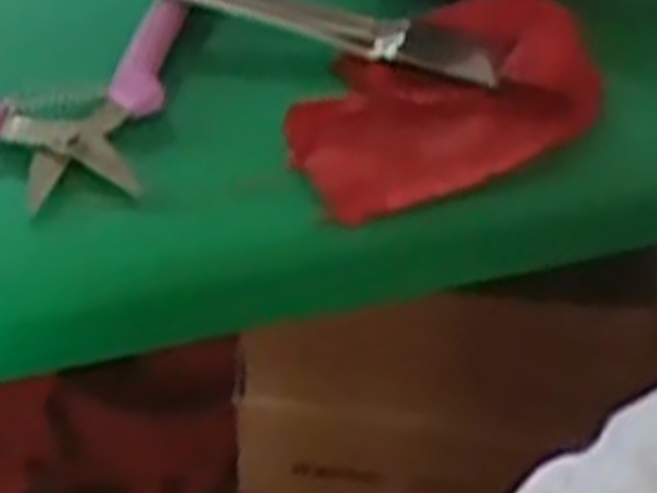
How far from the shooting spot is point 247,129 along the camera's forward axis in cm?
54.2

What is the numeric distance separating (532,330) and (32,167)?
36.5 centimetres

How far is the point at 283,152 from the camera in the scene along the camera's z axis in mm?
536

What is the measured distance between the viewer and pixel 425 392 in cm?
87.9

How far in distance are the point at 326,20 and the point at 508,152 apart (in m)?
0.09

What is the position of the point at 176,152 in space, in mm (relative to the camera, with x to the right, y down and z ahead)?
(-54, -34, 536)

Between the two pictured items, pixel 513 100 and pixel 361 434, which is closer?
pixel 513 100

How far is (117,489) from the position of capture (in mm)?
979

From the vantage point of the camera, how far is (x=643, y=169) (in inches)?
21.53

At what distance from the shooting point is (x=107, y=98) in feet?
1.79

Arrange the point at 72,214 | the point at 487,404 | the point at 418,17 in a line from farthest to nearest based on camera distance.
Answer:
the point at 487,404, the point at 418,17, the point at 72,214

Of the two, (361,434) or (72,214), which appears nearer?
(72,214)

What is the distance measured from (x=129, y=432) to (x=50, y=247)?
50.6 centimetres

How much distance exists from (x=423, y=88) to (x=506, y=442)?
39.0cm

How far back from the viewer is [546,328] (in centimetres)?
81.6

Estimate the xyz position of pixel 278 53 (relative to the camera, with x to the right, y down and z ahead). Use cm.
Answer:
(-1.9, -7.4, 57.2)

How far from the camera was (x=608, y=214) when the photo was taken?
1.815 ft

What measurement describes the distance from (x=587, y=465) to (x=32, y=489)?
2.481 ft

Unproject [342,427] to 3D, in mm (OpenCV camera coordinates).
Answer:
(9, 109, 911)

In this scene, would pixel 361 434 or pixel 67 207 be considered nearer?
pixel 67 207

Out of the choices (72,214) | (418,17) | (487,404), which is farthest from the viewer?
(487,404)

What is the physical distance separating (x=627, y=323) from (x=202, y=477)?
0.32 m

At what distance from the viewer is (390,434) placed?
91.1 centimetres
